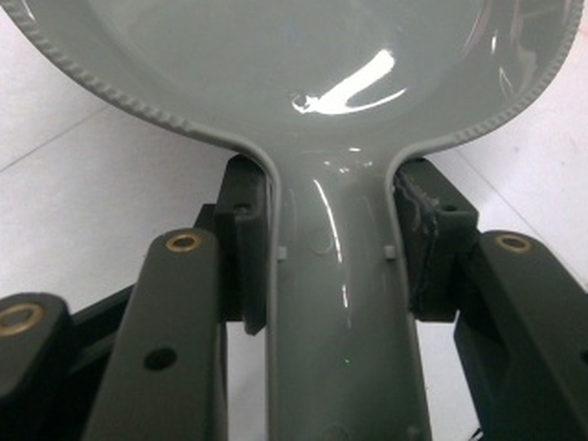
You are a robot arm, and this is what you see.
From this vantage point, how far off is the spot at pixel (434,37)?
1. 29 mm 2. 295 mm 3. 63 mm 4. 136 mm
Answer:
4
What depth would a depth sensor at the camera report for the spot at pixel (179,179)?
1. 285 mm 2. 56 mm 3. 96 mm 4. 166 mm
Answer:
4
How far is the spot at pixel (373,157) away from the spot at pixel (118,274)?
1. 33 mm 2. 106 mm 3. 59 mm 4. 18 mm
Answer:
2
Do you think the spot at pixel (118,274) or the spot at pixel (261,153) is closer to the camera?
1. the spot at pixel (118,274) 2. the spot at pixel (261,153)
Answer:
2
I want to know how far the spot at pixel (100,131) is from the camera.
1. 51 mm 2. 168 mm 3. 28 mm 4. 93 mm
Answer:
2
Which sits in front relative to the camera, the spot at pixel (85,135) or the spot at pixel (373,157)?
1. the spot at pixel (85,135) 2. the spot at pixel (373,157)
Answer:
2
